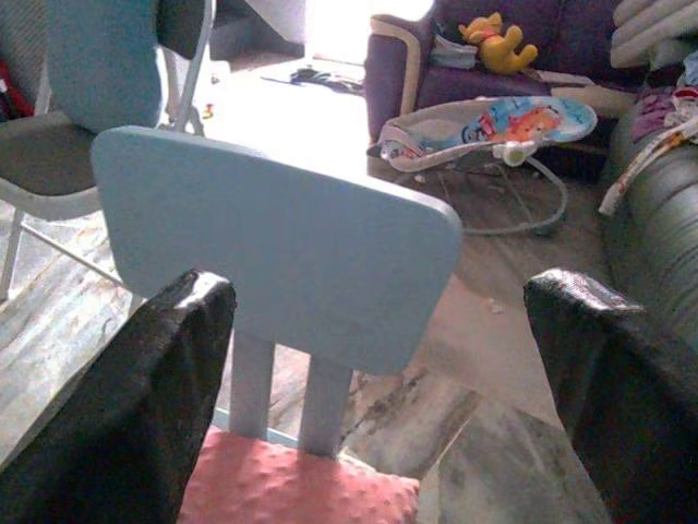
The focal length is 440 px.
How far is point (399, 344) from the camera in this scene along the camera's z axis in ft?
1.35

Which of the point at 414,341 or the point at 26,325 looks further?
the point at 26,325

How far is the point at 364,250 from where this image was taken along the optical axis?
37.5cm

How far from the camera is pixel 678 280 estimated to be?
817 millimetres

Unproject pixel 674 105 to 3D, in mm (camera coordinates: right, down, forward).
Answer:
(851, -398, 1140)

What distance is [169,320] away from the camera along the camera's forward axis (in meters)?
0.07

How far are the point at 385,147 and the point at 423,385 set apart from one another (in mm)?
778

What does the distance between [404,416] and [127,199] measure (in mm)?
700

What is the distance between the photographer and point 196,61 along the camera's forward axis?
820mm

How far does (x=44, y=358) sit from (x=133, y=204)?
2.373 feet

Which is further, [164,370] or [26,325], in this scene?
[26,325]

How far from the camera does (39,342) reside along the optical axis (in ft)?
3.22

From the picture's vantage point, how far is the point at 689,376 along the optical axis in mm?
61

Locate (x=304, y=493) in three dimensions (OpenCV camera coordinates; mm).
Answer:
(-41, 233, 439)

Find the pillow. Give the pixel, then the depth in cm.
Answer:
(295, 492), 43.7 cm

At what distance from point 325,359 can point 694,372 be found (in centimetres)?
40.8

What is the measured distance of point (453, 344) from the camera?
106.4cm

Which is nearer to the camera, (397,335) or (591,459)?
(591,459)
